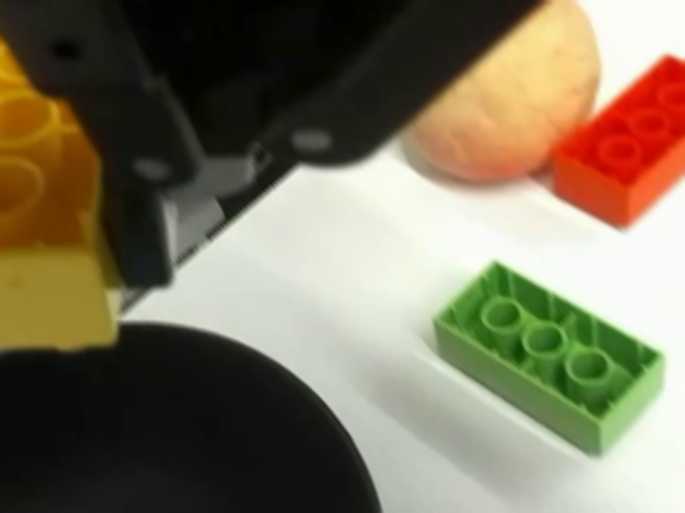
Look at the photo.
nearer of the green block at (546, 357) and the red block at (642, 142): The green block.
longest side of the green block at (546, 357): 0.067 m.
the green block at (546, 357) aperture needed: 0.038 m.
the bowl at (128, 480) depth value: 0.345 m.
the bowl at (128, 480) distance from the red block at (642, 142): 0.214 m.
